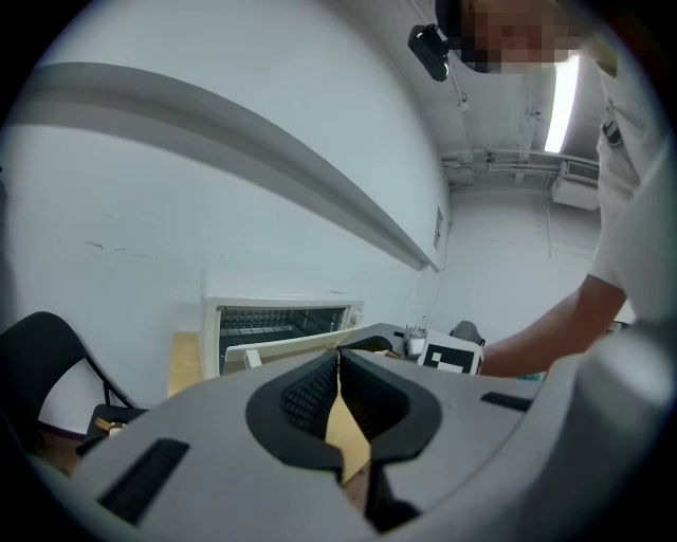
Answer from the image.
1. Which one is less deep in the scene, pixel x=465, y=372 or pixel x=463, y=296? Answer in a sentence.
Pixel x=465, y=372 is closer.
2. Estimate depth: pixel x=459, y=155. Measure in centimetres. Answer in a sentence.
Pixel x=459, y=155 sits about 186 centimeters away.
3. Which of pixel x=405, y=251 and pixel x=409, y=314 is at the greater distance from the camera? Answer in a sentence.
It's pixel x=409, y=314.
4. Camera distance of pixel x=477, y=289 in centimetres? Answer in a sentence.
It's 215 centimeters away.
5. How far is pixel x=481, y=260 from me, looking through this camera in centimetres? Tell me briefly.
219 centimeters, roughly.
